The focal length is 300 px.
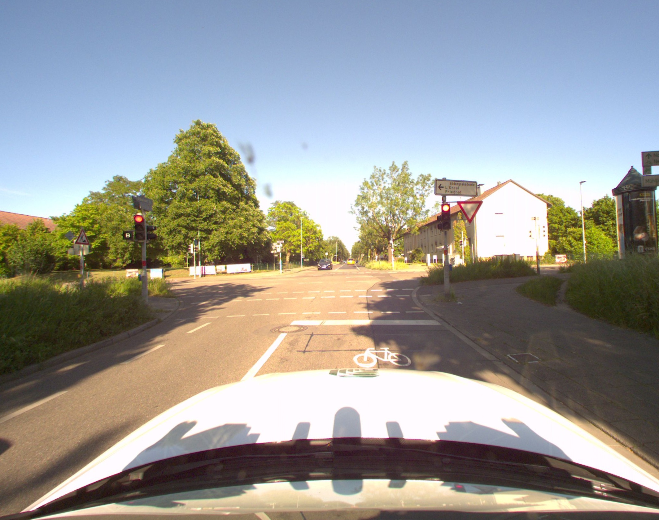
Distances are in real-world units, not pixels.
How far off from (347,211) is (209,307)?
1184 inches

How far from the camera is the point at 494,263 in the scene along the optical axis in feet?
47.8

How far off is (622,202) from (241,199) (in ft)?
108

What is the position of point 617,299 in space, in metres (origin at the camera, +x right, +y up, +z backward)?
(5.74, -0.78, -5.61)

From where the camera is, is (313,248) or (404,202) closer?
(404,202)

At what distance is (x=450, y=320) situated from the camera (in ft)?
22.0

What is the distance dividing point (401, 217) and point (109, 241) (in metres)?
30.1

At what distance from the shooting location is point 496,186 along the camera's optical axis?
3777 centimetres

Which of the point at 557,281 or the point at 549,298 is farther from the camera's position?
the point at 557,281

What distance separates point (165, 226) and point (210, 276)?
6.50 m

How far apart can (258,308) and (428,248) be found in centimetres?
4933

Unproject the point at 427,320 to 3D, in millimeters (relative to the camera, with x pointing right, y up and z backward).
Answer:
(2364, -1418, -7061)

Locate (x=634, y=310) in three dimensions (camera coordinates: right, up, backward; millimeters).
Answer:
(5440, -897, -5009)

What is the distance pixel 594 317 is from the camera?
590cm

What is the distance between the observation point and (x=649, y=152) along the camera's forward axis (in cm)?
480

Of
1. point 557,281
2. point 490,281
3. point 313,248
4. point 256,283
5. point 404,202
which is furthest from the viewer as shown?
point 313,248

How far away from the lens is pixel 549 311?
6683 millimetres

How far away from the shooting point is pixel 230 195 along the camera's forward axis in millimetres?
34339

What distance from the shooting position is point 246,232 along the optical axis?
2988 centimetres

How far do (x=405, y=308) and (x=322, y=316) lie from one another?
102 inches

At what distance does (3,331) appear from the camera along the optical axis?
5.18 meters

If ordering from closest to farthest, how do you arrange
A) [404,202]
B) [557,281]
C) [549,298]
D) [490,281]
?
[549,298]
[557,281]
[490,281]
[404,202]

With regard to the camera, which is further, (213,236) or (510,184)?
(510,184)
